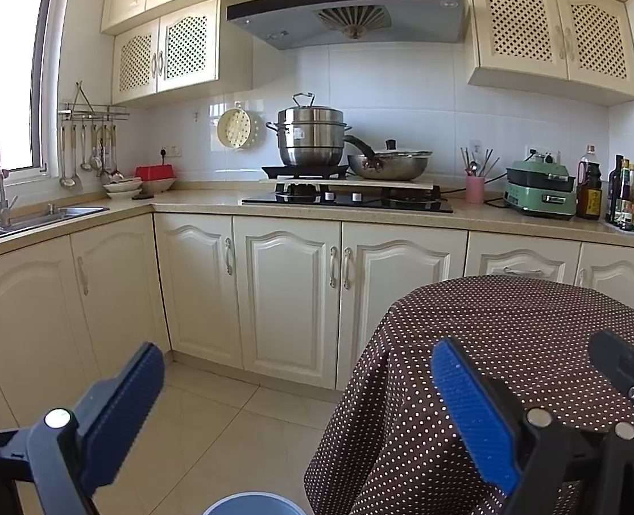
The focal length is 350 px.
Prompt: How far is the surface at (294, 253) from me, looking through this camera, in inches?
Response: 48.0 inches

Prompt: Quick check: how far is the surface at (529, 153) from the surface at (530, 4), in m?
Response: 0.683 metres

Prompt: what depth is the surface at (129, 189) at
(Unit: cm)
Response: 164.8 centimetres

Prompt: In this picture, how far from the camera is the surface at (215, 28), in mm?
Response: 1335 millimetres

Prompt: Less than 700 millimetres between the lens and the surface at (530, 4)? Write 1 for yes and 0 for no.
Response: 0

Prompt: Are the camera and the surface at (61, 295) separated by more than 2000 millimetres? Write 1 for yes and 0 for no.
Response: 0

